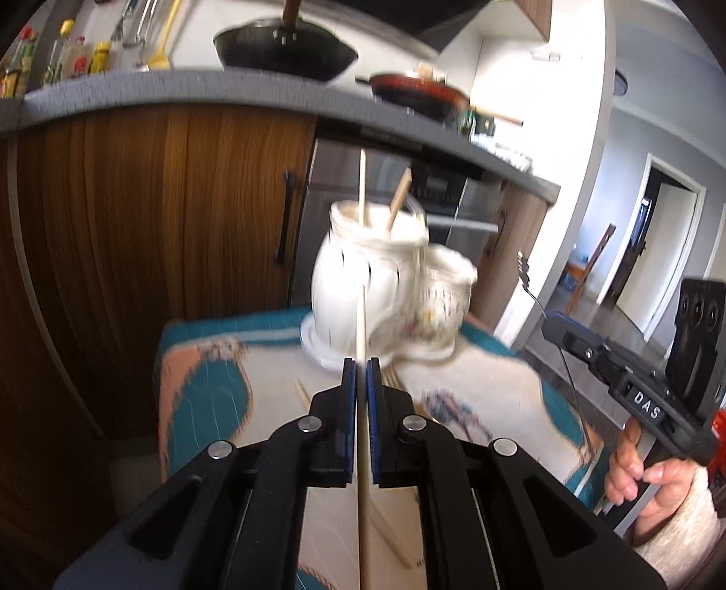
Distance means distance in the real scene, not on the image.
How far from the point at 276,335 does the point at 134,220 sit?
256 millimetres

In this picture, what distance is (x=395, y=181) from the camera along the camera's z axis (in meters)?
0.503

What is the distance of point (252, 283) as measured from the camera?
17.71 inches

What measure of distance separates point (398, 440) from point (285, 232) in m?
0.390

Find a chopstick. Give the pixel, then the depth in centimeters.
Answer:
(361, 319), 15.6 centimeters

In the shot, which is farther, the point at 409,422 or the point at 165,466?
the point at 165,466

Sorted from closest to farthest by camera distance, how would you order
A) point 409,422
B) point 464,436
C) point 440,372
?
point 409,422 → point 464,436 → point 440,372

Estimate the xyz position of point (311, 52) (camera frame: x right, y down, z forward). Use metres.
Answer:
(-0.102, -0.499, 0.430)

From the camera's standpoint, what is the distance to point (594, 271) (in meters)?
2.649

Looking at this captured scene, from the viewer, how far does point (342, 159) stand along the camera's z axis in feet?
1.381

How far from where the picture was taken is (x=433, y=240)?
654 mm

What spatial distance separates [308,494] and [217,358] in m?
0.150

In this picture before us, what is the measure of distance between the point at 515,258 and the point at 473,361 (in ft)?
2.679

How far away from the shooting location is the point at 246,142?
1.071ft

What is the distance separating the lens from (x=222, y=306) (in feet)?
1.433

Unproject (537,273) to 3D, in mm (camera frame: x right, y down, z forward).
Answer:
(735, -93, 1053)

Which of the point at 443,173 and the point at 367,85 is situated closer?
the point at 443,173

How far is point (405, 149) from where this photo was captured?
0.593 metres
